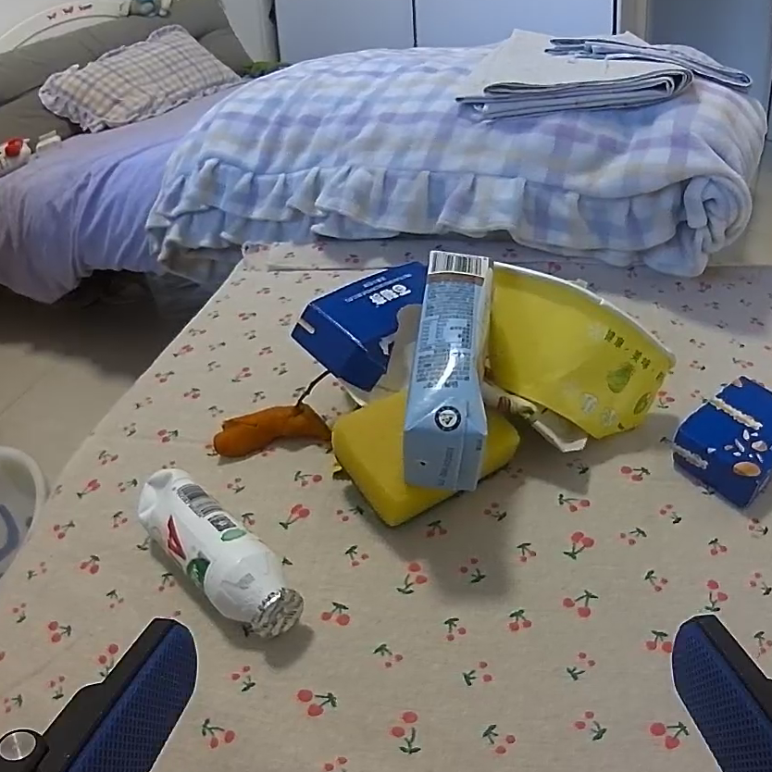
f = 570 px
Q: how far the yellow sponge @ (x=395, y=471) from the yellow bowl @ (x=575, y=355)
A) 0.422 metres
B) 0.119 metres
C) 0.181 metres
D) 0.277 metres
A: B) 0.119 metres
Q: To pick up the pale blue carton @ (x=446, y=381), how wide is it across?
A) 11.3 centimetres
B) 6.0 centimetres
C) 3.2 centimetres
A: C) 3.2 centimetres
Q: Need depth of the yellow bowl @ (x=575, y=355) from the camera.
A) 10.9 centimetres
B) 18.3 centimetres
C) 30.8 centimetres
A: C) 30.8 centimetres
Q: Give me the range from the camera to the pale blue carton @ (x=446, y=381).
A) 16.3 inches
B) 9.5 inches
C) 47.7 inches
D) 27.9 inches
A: B) 9.5 inches
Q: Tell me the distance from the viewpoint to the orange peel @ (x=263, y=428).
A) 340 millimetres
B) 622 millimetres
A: A) 340 millimetres
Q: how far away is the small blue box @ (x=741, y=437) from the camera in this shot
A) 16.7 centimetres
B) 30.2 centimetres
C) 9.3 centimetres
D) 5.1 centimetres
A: B) 30.2 centimetres
